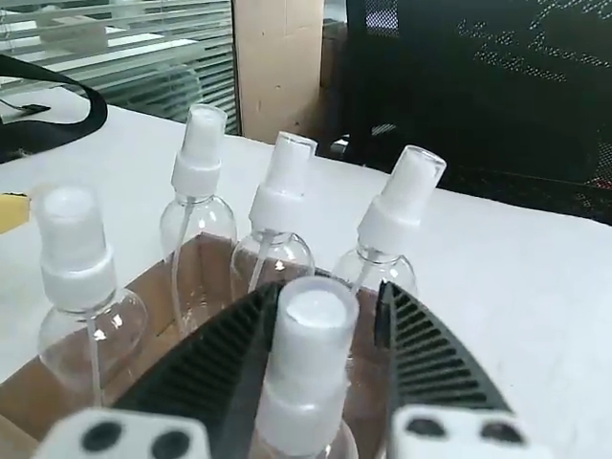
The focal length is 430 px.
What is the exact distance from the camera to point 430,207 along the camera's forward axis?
1.568 ft

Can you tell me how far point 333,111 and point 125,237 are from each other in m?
1.38

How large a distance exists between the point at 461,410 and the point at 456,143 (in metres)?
0.57

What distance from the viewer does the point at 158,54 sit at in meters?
0.96

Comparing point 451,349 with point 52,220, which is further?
point 52,220

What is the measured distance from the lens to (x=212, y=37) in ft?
3.48

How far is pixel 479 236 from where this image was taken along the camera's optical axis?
0.44 meters

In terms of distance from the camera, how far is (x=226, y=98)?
1.16 metres

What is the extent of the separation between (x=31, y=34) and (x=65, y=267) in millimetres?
781

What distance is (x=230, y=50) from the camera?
1.11m

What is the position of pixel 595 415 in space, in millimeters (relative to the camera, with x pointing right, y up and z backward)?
(177, -117, -272)

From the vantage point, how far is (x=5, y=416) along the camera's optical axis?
19.0 cm

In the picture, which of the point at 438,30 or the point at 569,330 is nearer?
the point at 569,330

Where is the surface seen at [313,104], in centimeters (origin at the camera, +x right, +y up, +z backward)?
(-0.3, 44.0, -151.5)

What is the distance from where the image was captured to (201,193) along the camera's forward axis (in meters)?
0.22

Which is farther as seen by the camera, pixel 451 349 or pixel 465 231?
pixel 465 231

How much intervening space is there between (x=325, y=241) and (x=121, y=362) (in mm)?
251

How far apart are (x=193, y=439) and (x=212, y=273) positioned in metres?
0.18

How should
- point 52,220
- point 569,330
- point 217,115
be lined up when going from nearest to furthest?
1. point 52,220
2. point 217,115
3. point 569,330

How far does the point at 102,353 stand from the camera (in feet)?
0.56

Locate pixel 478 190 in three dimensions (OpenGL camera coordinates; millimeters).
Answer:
(231, 55, -606)

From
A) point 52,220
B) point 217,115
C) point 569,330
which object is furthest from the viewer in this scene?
point 569,330

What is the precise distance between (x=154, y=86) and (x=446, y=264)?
33.13 inches
